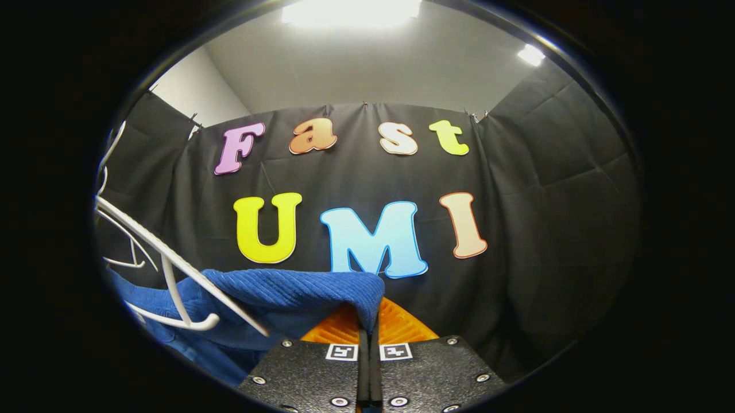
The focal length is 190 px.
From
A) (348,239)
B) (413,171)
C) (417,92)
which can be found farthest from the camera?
(417,92)

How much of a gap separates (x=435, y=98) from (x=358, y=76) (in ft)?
3.802

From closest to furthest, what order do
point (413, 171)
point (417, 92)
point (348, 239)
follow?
point (348, 239), point (413, 171), point (417, 92)

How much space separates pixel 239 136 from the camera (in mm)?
728

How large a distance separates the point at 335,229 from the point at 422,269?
1.125 ft

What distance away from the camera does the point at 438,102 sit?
213.8 centimetres

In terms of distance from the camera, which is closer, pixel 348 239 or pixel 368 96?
pixel 348 239

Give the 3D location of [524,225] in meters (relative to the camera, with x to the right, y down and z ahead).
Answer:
(0.656, 0.068, 0.574)

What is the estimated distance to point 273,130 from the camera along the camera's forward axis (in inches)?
29.75

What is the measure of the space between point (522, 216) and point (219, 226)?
1.280 m

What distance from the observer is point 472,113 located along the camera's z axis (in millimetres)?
951

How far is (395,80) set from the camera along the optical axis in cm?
174.7

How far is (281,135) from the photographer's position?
0.749 metres

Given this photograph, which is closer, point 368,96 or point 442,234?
point 442,234

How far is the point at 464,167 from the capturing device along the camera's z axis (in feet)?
2.537

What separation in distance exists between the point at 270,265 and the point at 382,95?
8.320ft

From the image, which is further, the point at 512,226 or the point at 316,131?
the point at 316,131

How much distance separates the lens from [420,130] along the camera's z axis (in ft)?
2.669

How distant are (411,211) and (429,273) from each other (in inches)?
10.58

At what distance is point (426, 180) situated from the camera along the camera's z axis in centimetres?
72.4

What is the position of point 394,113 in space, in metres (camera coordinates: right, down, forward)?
(0.128, -0.584, 0.837)

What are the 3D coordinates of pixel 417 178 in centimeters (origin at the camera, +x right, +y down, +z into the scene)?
(19.5, -15.3, 72.2)

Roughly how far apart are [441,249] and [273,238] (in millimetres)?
621
